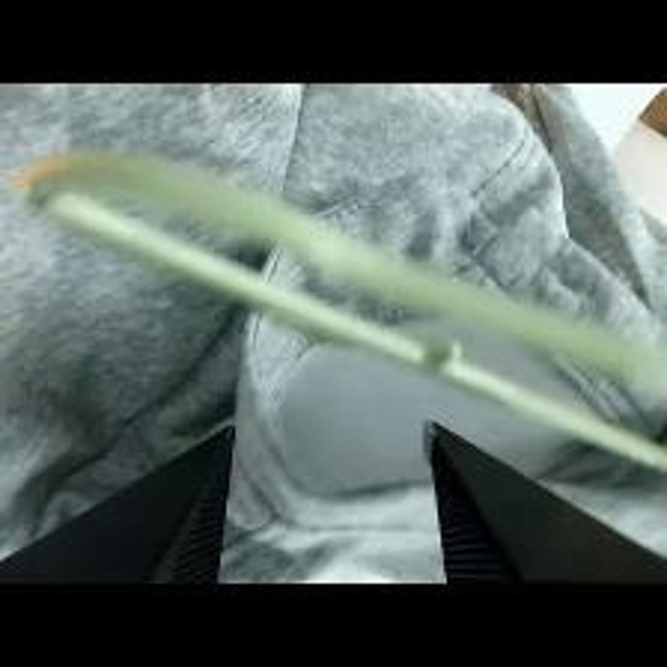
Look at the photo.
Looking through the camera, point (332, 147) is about 20.4 cm away.
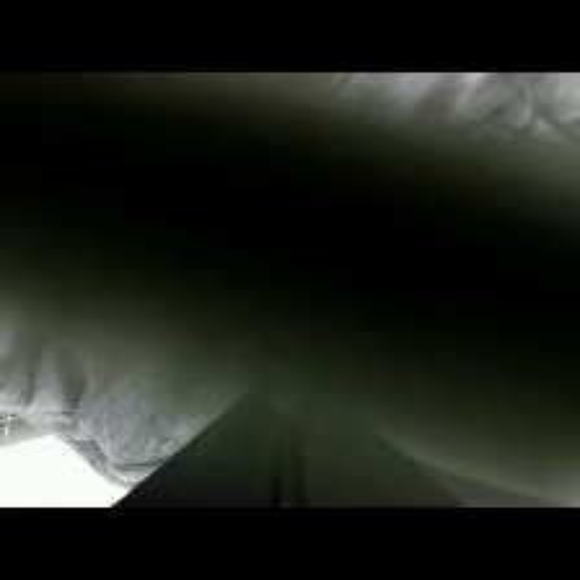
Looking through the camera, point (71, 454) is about 27.5 cm away.
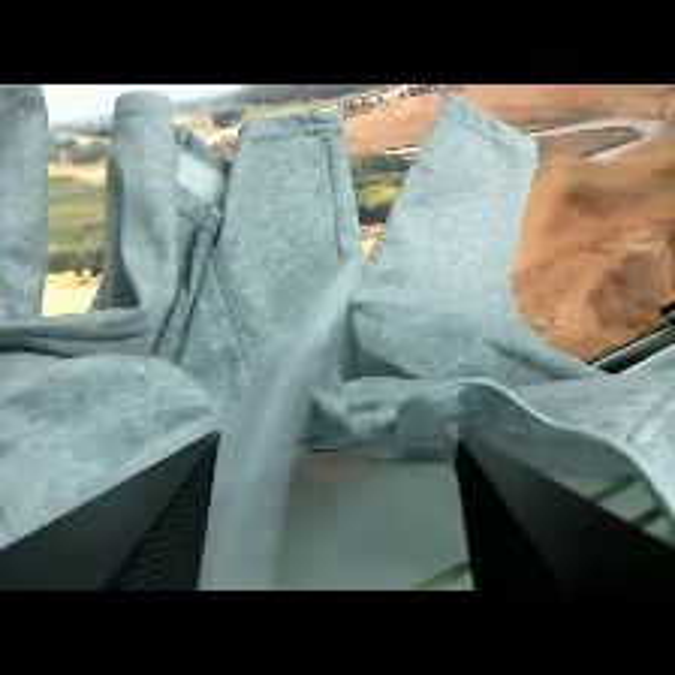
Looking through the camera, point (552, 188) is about 72.0 cm away.
